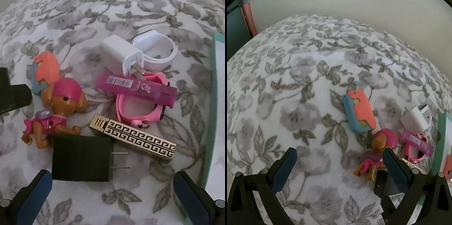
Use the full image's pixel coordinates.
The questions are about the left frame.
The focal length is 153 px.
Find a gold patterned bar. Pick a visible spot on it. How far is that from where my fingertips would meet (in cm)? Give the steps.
Where the fingertips would meet: at (112, 169), depth ≈ 12.9 cm
Gold patterned bar: at (133, 139), depth ≈ 13.0 cm
Forward = object depth - fingertip depth = 13.0 - 12.9 = 0.1 cm
Right of the fingertips ≈ 1.8 cm
Down from the fingertips ≈ -2.6 cm
Distance = √(forward² + right² + down²) = √(0.1² + 1.8² + (-2.6)²) = 3.2 cm
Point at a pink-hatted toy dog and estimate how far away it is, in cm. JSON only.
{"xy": [56, 110], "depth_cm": 14.8}
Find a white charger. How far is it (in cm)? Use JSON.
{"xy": [121, 53], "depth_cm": 13.4}
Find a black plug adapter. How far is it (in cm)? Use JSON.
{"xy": [82, 158], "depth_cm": 12.1}
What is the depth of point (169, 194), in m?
0.13
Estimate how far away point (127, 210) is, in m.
0.13
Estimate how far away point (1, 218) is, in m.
0.05
